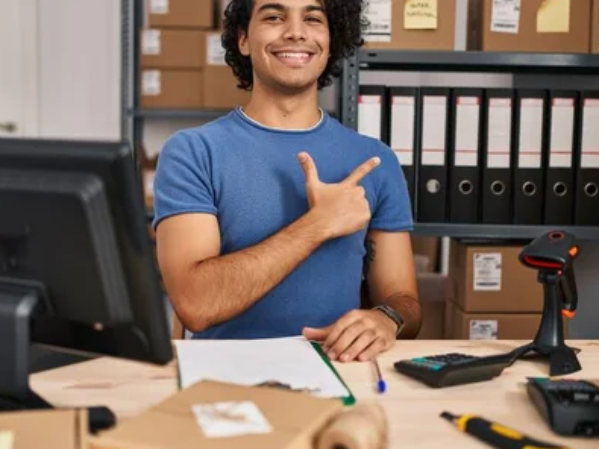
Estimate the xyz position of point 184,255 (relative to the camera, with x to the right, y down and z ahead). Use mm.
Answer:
(-217, 59, 1504)

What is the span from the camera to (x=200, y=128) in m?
1.66

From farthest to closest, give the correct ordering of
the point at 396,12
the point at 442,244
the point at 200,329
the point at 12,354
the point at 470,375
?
the point at 442,244 > the point at 396,12 > the point at 200,329 > the point at 470,375 > the point at 12,354

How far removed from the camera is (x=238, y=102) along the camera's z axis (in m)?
2.97

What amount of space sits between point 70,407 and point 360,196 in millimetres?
747

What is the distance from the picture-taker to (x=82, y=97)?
3.35 metres

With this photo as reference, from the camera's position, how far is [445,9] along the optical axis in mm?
2142

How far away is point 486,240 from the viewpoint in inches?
87.3

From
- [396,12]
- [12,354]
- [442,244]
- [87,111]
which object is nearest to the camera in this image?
[12,354]

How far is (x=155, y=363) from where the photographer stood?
890 mm

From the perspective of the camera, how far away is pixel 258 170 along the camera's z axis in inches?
63.6

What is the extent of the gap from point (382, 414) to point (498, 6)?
1528 mm

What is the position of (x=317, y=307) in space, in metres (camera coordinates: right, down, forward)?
(0.04, 0.17, 1.60)

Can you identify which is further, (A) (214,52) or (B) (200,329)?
(A) (214,52)

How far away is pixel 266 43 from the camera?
1.72 metres

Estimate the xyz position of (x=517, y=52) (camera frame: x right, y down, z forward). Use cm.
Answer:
(58, -46, 212)

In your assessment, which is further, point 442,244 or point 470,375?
point 442,244

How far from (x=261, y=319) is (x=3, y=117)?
2.18m

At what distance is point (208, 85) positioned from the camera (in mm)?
2957

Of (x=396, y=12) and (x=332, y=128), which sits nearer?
(x=332, y=128)

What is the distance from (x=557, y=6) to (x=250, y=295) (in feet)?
4.02

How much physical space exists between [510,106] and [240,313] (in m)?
1.03

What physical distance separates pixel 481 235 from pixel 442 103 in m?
0.37
